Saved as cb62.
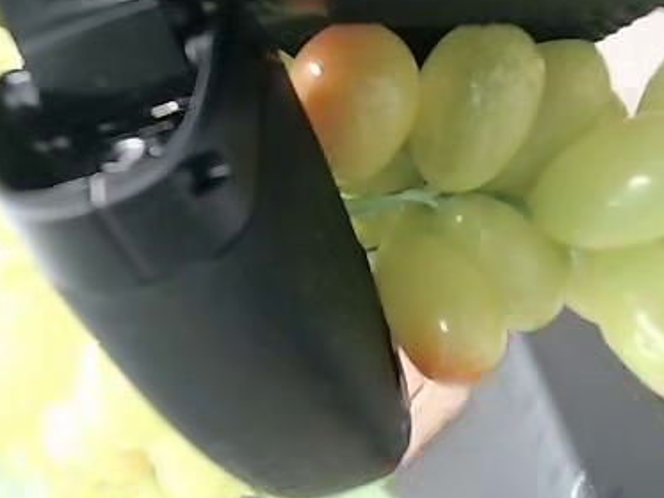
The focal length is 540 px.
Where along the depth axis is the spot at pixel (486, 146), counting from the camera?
That's 9.0 cm.
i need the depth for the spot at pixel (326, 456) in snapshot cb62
8.4 cm from the camera.
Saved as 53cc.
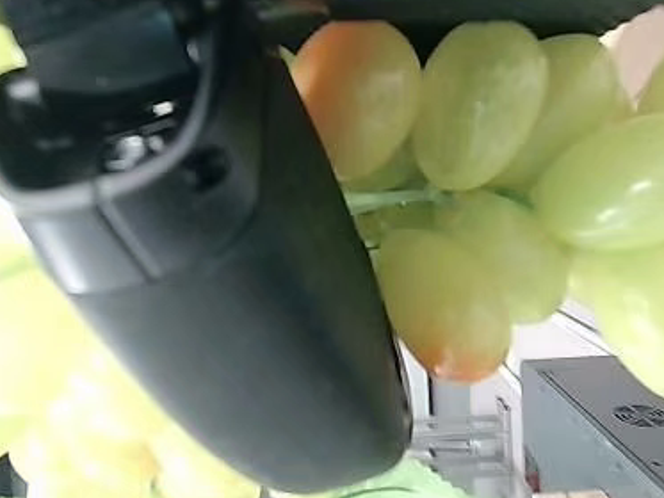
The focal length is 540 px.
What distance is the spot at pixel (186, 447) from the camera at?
The camera is 9.2 cm from the spot at pixel (186, 447).
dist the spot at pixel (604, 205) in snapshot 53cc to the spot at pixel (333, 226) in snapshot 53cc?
Straight line: 5.1 cm.
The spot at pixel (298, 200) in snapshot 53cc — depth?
The camera is 6.7 cm from the spot at pixel (298, 200) in snapshot 53cc.
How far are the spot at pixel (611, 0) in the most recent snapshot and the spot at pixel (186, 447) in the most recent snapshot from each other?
Roughly 9.5 cm in a straight line.
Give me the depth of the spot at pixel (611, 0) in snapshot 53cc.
Maybe 7.3 cm.
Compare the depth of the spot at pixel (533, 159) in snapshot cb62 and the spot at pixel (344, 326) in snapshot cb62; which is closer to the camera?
I'd say the spot at pixel (344, 326) in snapshot cb62.
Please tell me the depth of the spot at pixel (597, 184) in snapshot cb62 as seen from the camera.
Maybe 8.9 cm.
